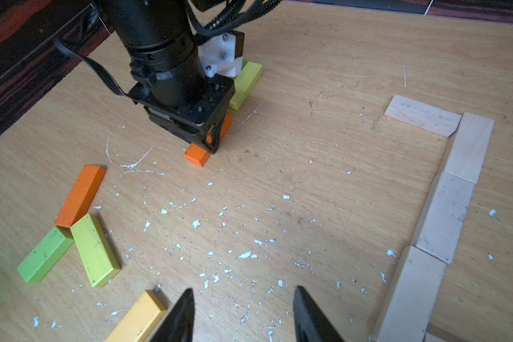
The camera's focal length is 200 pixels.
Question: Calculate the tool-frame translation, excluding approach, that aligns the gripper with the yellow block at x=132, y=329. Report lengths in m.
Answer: 0.108 to the left, 0.129 down

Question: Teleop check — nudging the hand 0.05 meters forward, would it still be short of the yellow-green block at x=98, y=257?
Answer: yes

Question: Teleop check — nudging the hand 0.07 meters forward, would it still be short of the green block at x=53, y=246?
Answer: yes

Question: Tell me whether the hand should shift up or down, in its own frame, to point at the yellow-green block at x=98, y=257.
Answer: down

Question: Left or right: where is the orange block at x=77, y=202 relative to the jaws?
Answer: left

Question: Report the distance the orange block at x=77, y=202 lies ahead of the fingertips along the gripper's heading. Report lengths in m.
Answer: 0.179

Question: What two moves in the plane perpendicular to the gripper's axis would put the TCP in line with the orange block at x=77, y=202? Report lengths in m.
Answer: 0.227 to the left, 0.065 down

